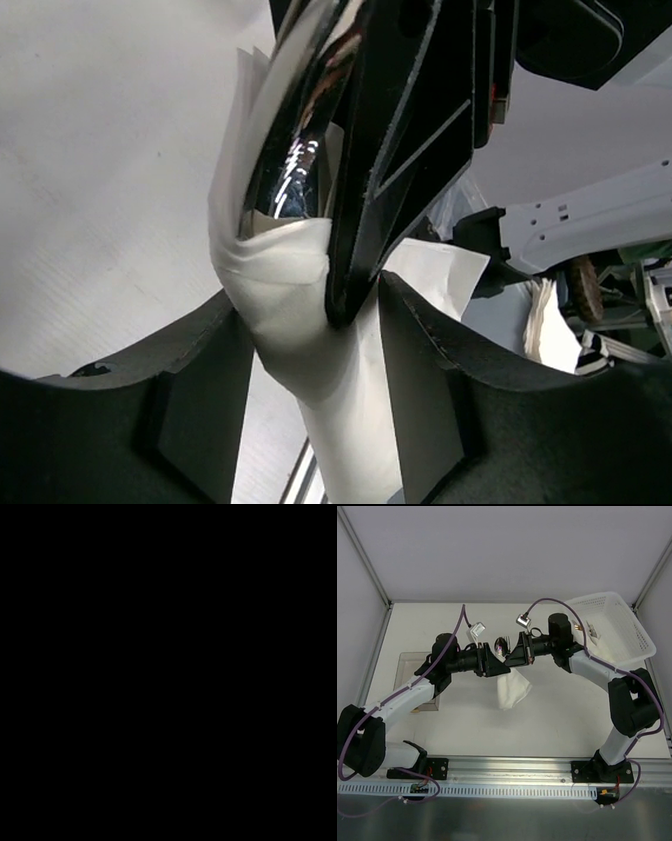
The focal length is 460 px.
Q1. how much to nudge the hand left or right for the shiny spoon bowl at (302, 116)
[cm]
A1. 0.4 cm to the left.

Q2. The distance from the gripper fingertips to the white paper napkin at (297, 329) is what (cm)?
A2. 2.5 cm.

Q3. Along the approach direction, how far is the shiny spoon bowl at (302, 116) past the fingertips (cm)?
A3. 1.4 cm.

